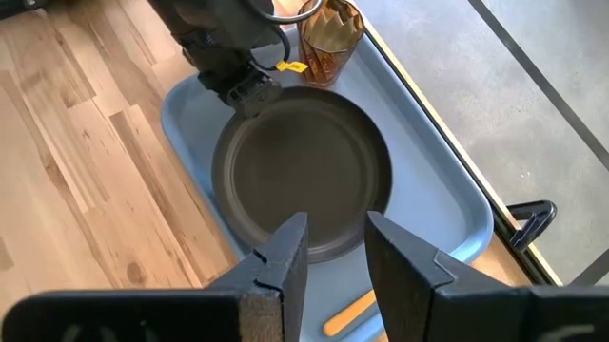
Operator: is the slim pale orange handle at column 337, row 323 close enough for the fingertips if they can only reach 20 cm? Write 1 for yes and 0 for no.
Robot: 0
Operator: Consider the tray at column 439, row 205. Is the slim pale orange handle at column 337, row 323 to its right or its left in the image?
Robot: left
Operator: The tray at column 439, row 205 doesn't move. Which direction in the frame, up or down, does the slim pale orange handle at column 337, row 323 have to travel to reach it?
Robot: up
